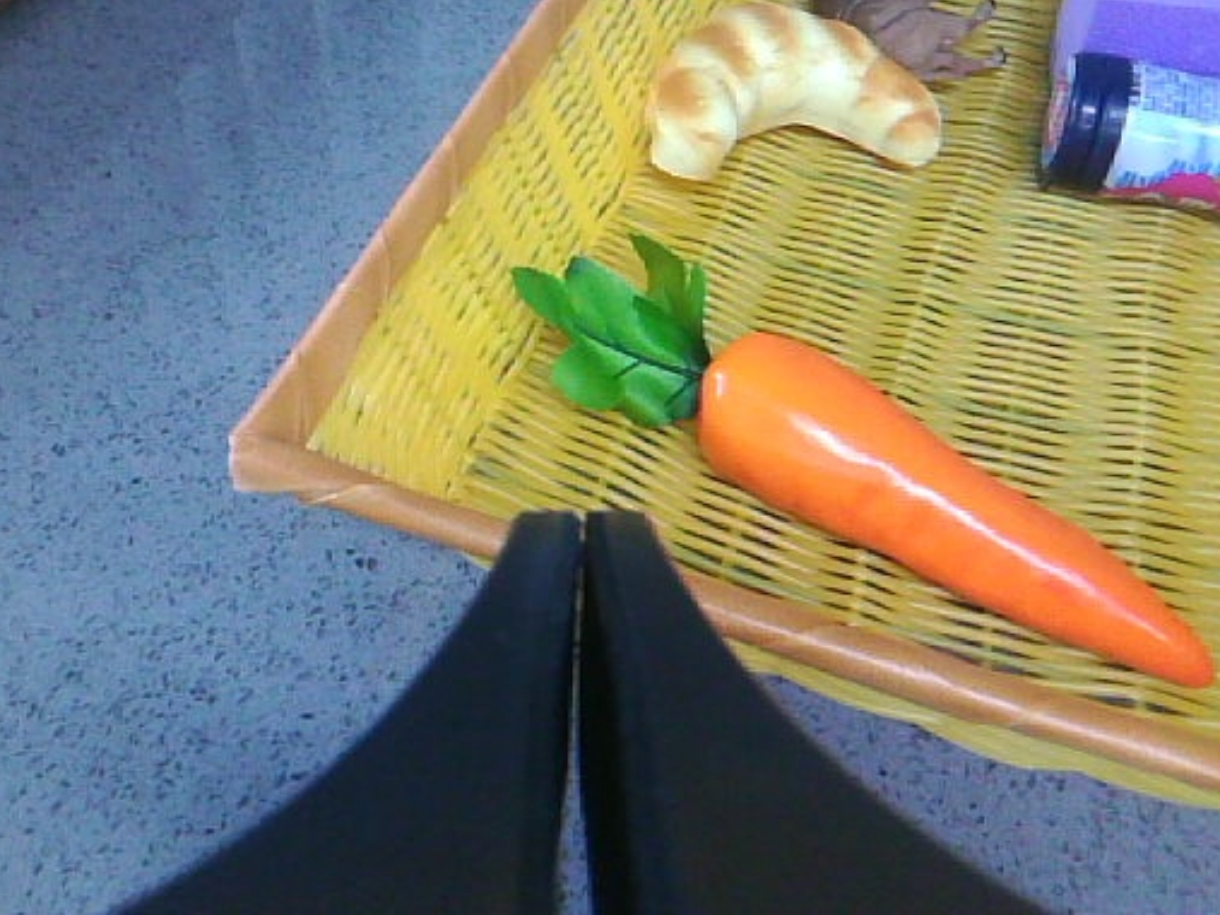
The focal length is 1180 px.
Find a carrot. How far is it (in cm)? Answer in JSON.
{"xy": [792, 427], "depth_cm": 30.5}
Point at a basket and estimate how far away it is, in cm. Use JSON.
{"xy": [1146, 362], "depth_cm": 36.9}
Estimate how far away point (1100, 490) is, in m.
0.336
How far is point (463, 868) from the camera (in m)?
0.060
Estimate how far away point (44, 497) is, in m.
0.338
